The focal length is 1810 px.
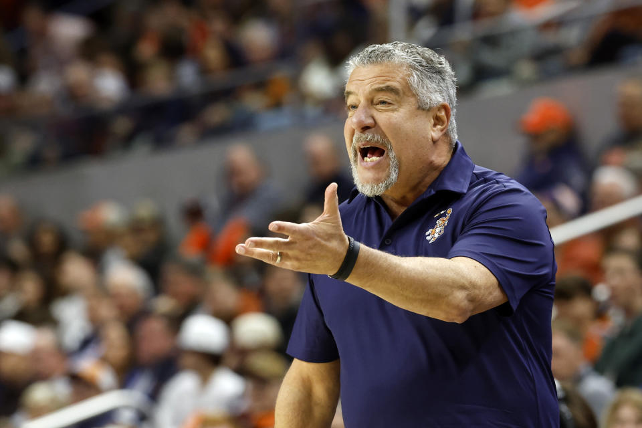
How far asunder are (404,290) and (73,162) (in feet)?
52.2

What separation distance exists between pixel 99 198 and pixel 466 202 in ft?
49.7

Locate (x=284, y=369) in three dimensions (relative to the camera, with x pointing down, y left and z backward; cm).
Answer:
(93, 22, -1077)

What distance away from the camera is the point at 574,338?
8.55 metres

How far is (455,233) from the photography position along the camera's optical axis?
450cm

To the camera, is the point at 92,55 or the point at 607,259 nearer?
the point at 607,259

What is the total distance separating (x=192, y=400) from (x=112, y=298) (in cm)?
357

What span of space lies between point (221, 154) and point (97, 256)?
156 centimetres

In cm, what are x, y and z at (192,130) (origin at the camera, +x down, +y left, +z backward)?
(-83, 129, -1806)

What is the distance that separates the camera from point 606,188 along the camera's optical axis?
34.6ft

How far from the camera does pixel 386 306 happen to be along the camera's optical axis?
14.9ft

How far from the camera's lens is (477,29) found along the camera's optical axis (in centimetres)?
1379

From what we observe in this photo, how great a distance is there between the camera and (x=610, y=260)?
9328mm

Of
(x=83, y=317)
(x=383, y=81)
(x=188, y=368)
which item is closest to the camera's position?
(x=383, y=81)

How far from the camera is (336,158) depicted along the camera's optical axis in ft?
47.6

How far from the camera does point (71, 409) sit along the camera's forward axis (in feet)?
35.7

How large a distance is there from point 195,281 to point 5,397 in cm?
177

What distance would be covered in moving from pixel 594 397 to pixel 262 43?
9124 mm

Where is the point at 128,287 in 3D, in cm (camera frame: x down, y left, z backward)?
(61, 160, -1502)

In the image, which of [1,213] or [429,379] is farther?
[1,213]

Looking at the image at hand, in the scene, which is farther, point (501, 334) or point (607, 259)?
point (607, 259)

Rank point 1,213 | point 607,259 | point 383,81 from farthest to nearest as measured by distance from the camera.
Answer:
point 1,213, point 607,259, point 383,81

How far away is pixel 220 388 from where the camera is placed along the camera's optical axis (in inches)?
453
